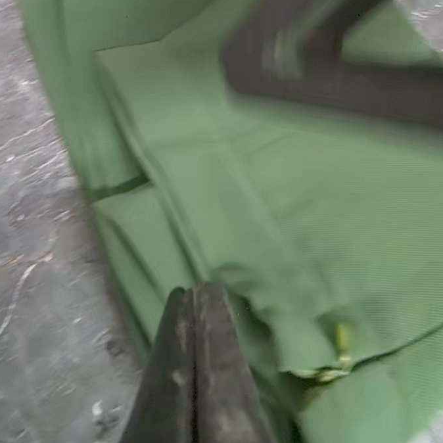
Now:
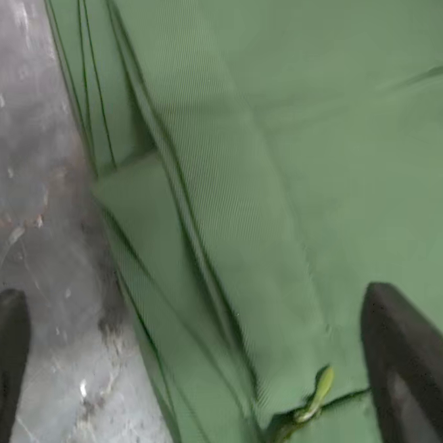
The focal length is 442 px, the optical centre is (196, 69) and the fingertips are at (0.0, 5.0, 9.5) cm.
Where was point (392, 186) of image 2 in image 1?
[363, 189]
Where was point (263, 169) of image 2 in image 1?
[241, 182]
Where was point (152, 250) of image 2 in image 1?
[149, 266]
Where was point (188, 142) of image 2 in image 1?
[172, 168]
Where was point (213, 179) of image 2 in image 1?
[201, 195]
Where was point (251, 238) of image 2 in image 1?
[235, 244]
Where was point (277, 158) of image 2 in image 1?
[254, 175]
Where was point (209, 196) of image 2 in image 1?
[199, 210]
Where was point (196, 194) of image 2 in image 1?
[187, 210]
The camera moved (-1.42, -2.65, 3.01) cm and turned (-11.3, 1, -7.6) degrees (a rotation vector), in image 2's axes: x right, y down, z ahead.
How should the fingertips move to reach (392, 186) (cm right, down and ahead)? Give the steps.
Same point in image 1: (363, 189)
Lens distortion: small
With the camera's turn undone = (363, 189) rotated by (11.3, -1, 7.6) degrees = (337, 118)
Shift in y = 118 - 186 = -68 px
Pixels from centre = 118 - 69 = 49 px
Depth = (focal length * move down - pixels from centre * move ahead) / shift = (442 * (-2.65) - 49 * 3.01) / (-68) = (-1171.3 - 147.49) / (-68) = -1318.79 / (-68) = 19.4 cm
Right of the camera ≈ 8.6 cm
Down from the camera ≈ 4.8 cm
From the fingertips = (right, down, depth) - fingertips = (8.6, 4.8, 19.4) - (0.0, 5.0, 9.5) = (8.6, -0.2, 9.9) cm
Between the fingers? no
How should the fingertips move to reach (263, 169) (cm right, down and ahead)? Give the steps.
Same point in image 1: (241, 182)
Lens distortion: small
With the camera's turn undone = (241, 182) rotated by (11.3, -1, 7.6) degrees = (223, 97)
Shift in y = 97 - 169 = -72 px
Pixels from centre = 97 - 69 = 28 px
Depth = (focal length * move down - pixels from centre * move ahead) / shift = (442 * (-2.65) - 28 * 3.01) / (-72) = (-1171.3 - 84.28) / (-72) = -1255.58 / (-72) = 17.4 cm
Right of the camera ≈ 2.6 cm
Down from the camera ≈ 3.7 cm
From the fingertips = (right, down, depth) - fingertips = (2.6, 3.7, 17.4) - (0.0, 5.0, 9.5) = (2.6, -1.3, 7.9) cm
Between the fingers? no
